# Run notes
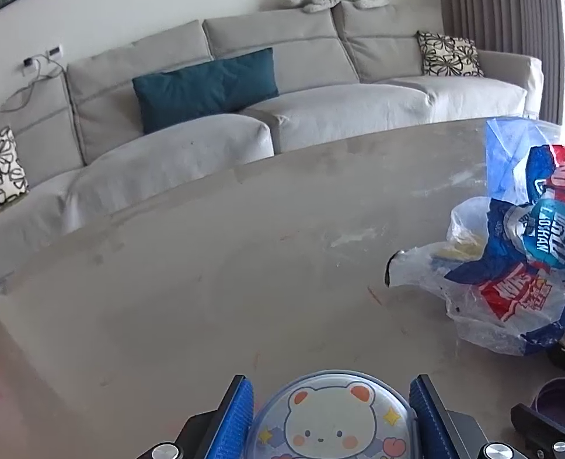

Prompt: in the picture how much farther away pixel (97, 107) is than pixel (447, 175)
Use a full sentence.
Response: From the viewpoint, pixel (97, 107) is farther than pixel (447, 175) by approximately 1.001 m.

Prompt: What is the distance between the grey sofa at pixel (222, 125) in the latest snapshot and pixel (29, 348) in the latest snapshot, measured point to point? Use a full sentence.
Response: A straight line from the grey sofa at pixel (222, 125) in the latest snapshot to pixel (29, 348) in the latest snapshot would be 1.064 m long.

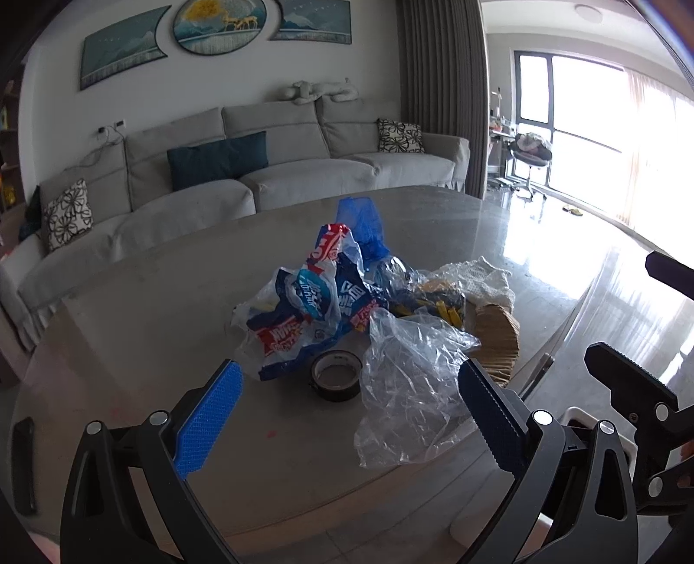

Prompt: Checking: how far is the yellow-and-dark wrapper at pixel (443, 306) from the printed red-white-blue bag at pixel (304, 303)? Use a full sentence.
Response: A straight line from the yellow-and-dark wrapper at pixel (443, 306) to the printed red-white-blue bag at pixel (304, 303) would be 0.139 m long.

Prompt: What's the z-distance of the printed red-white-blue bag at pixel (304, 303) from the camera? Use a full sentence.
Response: The printed red-white-blue bag at pixel (304, 303) is at a depth of 0.252 m.

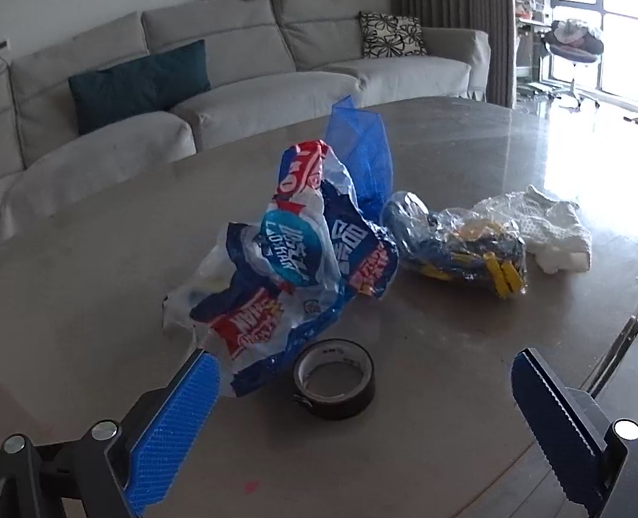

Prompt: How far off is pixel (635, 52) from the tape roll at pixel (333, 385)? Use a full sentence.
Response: Measured point to point, the tape roll at pixel (333, 385) and pixel (635, 52) are 4.021 m apart.

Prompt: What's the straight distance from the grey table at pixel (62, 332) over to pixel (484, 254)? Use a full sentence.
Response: Pixel (484, 254) lies at a distance from the grey table at pixel (62, 332) of about 0.363 m.

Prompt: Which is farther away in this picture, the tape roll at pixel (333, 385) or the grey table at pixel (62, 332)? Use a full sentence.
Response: Comparing how far the tape roll at pixel (333, 385) and the grey table at pixel (62, 332) are from the camera, the farther is the grey table.

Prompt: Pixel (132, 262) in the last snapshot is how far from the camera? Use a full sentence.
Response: The photo places pixel (132, 262) in the last snapshot at a depth of 0.360 m.

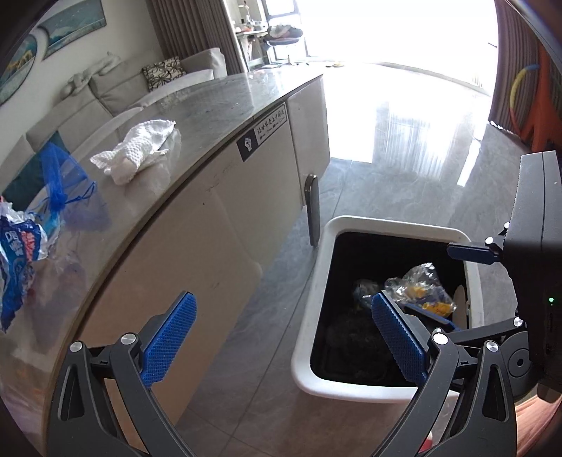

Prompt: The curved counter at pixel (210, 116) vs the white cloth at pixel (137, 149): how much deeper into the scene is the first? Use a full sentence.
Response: The camera's distance to the curved counter at pixel (210, 116) is greater than its distance to the white cloth at pixel (137, 149) by 0.086 m.

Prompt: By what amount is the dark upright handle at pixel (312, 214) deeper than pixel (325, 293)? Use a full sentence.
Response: Relative to the camera, the dark upright handle at pixel (312, 214) is deeper than pixel (325, 293) by 0.263 m.

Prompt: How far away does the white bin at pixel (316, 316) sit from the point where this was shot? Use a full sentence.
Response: The photo places the white bin at pixel (316, 316) at a depth of 0.194 m.

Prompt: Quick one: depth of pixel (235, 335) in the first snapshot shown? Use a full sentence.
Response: The photo places pixel (235, 335) in the first snapshot shown at a depth of 0.257 m.

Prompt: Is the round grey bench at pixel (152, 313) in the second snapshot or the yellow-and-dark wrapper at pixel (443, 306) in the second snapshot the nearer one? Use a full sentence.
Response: Of the round grey bench at pixel (152, 313) in the second snapshot and the yellow-and-dark wrapper at pixel (443, 306) in the second snapshot, the lower depth value goes to the yellow-and-dark wrapper.

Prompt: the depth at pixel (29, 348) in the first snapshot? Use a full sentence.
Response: The estimated depth of pixel (29, 348) in the first snapshot from the camera is 0.298 m.

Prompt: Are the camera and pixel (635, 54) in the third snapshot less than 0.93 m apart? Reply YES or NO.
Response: NO

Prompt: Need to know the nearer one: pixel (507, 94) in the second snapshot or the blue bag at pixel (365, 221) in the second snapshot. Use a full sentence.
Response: Weighing pixel (507, 94) in the second snapshot against the blue bag at pixel (365, 221) in the second snapshot for camera distance, the nearer is the blue bag at pixel (365, 221) in the second snapshot.

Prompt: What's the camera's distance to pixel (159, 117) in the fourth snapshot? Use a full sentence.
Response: Pixel (159, 117) in the fourth snapshot has a depth from the camera of 0.351 m.

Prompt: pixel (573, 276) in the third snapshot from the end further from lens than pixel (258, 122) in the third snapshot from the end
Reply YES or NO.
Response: NO

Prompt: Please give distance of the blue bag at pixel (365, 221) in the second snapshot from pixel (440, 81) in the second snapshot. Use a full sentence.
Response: Measured point to point, the blue bag at pixel (365, 221) in the second snapshot and pixel (440, 81) in the second snapshot are 2.381 m apart.

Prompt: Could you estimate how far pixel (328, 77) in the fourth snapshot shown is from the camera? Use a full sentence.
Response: The distance from the camera to pixel (328, 77) in the fourth snapshot shown is 1.812 m.

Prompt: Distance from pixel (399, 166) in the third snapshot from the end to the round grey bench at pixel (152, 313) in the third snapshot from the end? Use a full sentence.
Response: The estimated distance from pixel (399, 166) in the third snapshot from the end to the round grey bench at pixel (152, 313) in the third snapshot from the end is 1.585 m.

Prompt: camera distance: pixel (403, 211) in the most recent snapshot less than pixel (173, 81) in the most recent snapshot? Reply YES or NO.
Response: YES

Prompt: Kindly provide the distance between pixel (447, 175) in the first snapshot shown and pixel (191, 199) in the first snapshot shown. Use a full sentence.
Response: Taking depth into account, pixel (447, 175) in the first snapshot shown and pixel (191, 199) in the first snapshot shown are 0.375 m apart.

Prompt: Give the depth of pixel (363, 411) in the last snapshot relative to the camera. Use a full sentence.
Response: The range from the camera to pixel (363, 411) in the last snapshot is 0.305 m.

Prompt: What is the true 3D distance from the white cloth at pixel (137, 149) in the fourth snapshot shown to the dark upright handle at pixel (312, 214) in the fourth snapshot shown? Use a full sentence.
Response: The direct distance between the white cloth at pixel (137, 149) in the fourth snapshot shown and the dark upright handle at pixel (312, 214) in the fourth snapshot shown works out to 0.377 m.

